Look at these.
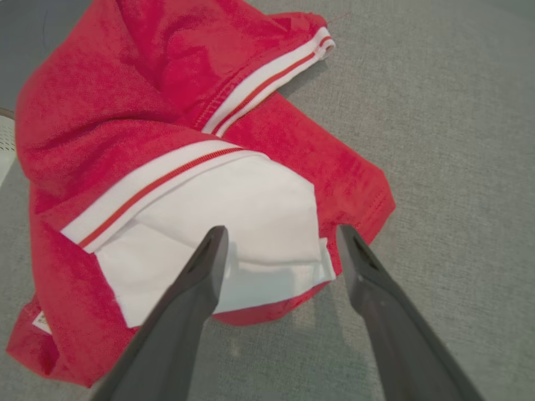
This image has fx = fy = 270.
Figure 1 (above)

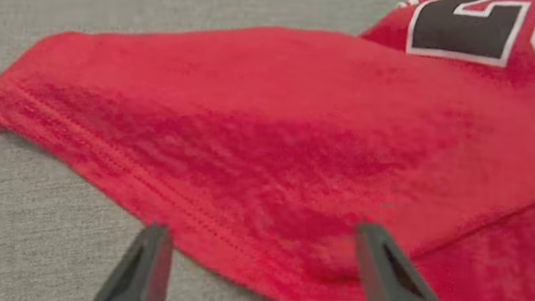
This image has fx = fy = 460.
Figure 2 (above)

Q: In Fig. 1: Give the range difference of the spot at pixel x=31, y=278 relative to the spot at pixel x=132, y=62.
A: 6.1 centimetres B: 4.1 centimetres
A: B
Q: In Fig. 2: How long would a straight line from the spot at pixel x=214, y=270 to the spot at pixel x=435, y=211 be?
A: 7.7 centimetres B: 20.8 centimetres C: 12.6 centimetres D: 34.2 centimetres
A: A
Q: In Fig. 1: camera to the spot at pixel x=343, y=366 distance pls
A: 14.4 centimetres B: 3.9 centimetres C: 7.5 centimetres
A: A
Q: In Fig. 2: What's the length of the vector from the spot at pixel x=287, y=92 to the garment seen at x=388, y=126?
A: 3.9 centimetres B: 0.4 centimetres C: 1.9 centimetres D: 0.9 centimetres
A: A
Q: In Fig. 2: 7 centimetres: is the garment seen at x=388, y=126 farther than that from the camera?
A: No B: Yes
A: B
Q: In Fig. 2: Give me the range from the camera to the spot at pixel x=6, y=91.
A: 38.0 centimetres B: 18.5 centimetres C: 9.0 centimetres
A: B
